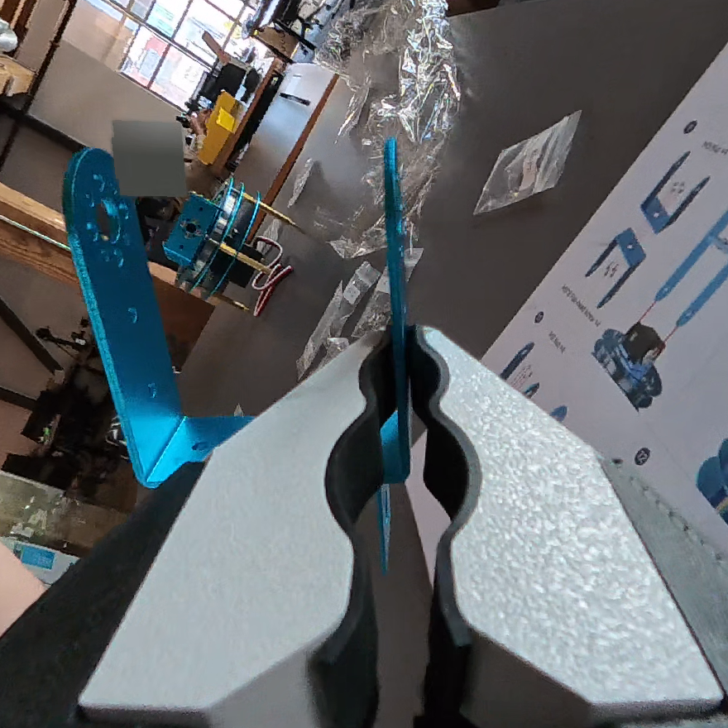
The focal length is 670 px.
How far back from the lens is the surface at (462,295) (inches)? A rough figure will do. Close to 13 inches.
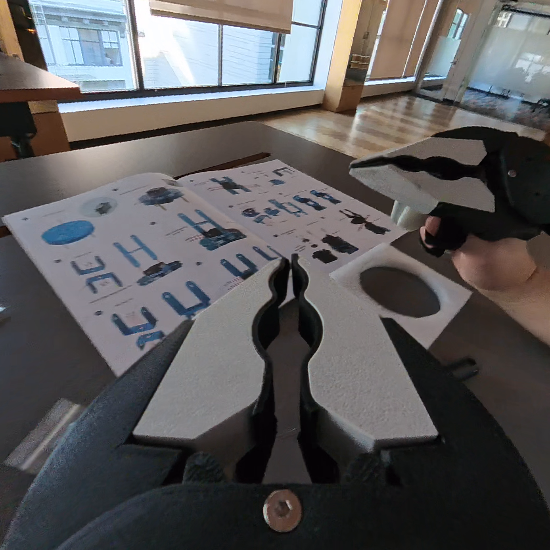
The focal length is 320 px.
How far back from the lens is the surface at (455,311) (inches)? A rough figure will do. Close to 13 inches.
